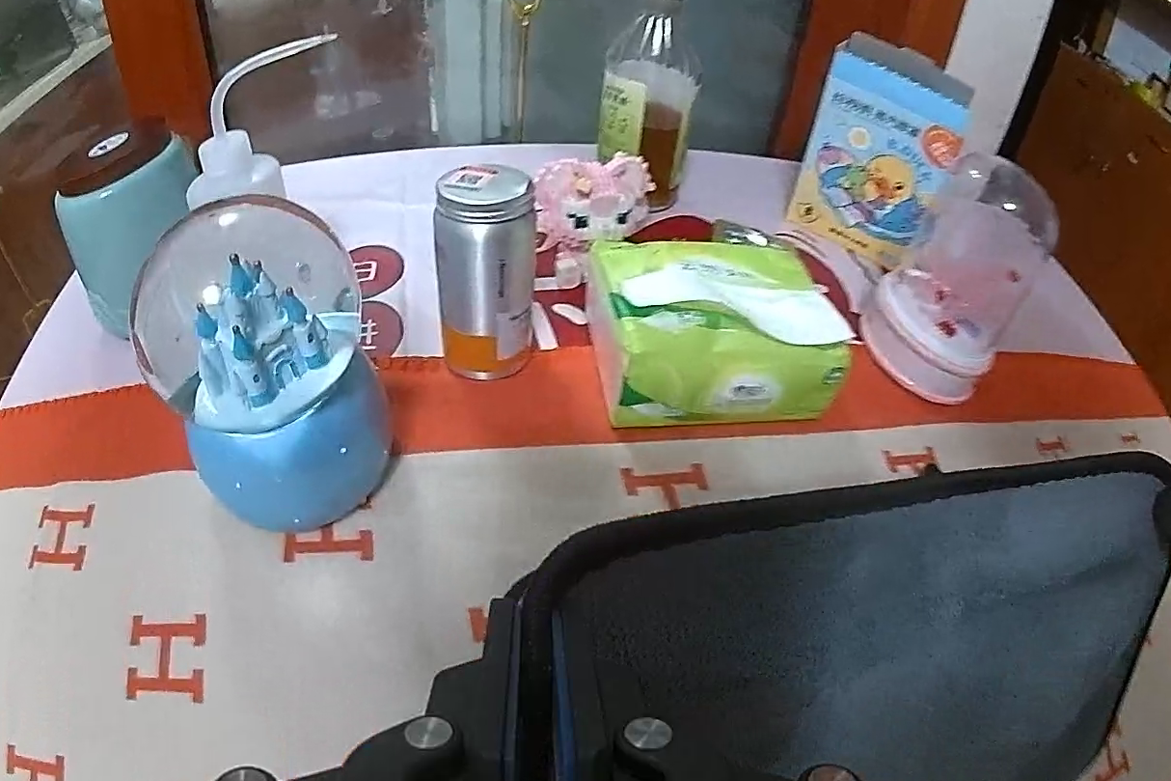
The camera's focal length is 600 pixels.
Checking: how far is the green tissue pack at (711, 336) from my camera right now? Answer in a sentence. Relative to the camera, the green tissue pack at (711, 336) sits at a depth of 277 mm.
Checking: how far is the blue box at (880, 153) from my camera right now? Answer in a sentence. Relative to the camera, the blue box at (880, 153) sits at a depth of 367 mm.
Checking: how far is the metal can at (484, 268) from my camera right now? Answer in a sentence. Relative to the camera, the metal can at (484, 268) sits at a depth of 281 mm.
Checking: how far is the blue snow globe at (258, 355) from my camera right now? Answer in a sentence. Relative to the camera, the blue snow globe at (258, 355) sits at a depth of 218 mm.
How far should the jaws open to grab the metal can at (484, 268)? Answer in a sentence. The width across the metal can at (484, 268) works out to 50 mm.
